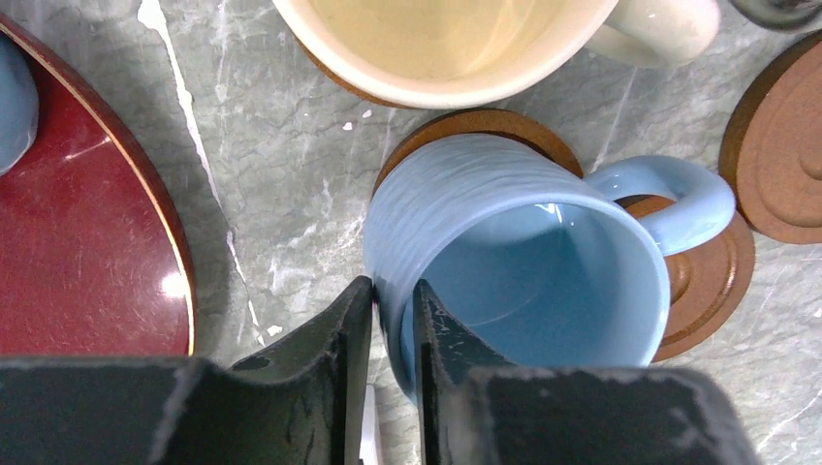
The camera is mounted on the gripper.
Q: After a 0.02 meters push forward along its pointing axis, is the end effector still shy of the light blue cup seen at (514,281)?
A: Yes
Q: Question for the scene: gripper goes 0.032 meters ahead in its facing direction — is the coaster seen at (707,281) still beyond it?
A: Yes
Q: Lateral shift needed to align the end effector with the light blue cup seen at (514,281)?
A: Right by 0.057 meters
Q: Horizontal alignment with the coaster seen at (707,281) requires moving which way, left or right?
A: Right
